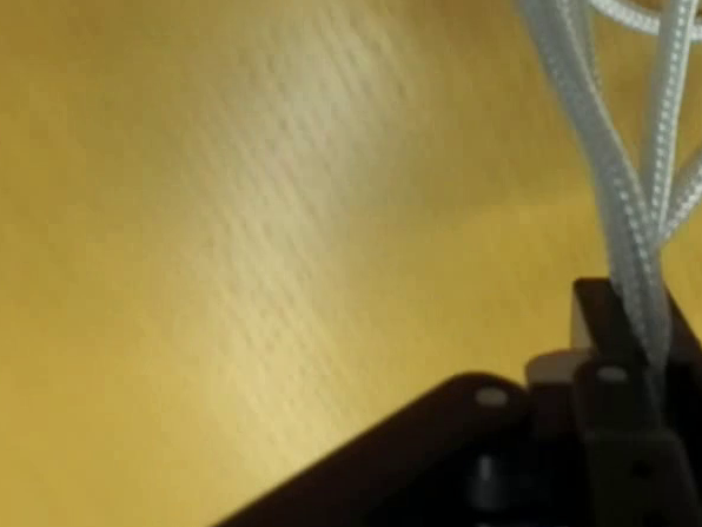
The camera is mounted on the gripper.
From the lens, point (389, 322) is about 27.1 centimeters away.
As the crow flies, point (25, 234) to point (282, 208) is 7.7 centimeters.
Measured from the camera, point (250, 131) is 24.4 centimeters away.
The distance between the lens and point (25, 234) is 27.0 centimeters.
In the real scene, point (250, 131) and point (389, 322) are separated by 7.3 centimeters, point to point.
